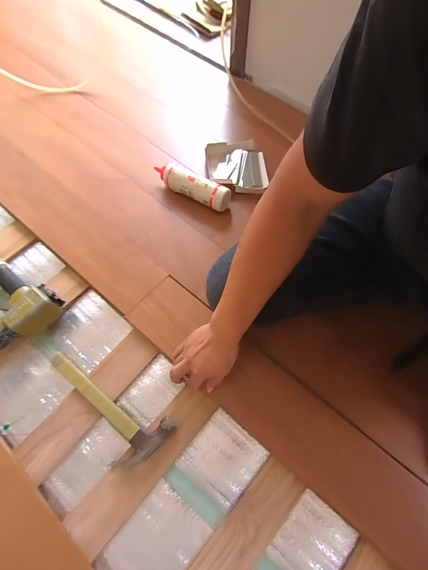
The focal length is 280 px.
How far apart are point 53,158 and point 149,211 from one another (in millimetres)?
335

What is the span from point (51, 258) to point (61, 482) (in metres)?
0.504

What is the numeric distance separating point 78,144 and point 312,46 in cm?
88.9

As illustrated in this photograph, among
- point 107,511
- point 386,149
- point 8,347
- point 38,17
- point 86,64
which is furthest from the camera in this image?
point 38,17

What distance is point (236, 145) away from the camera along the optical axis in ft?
2.819

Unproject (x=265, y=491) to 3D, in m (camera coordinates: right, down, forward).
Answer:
(0.096, 0.392, 0.461)

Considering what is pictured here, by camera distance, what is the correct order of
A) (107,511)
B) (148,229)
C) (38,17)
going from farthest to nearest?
(38,17) → (148,229) → (107,511)

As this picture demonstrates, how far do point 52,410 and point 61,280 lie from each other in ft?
0.983

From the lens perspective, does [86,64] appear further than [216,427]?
Yes

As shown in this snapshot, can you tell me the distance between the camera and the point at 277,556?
41.7 cm

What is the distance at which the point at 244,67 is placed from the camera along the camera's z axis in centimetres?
106.4

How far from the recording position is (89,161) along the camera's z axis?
33.42 inches

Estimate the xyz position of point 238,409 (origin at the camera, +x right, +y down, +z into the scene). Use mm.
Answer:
(50, 262, 530)

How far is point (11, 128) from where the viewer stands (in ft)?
3.040

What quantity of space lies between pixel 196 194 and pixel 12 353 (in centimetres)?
56.0

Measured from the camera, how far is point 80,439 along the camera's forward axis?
0.512 meters

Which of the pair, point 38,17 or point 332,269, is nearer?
point 332,269

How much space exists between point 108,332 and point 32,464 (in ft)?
0.935

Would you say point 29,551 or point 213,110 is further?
point 213,110

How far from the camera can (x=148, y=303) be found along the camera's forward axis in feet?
2.060

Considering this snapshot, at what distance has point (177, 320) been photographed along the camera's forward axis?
2.016 ft

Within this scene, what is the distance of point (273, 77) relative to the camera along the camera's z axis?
1.150 m

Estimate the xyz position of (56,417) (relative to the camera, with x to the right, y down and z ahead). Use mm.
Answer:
(-313, 270, 524)
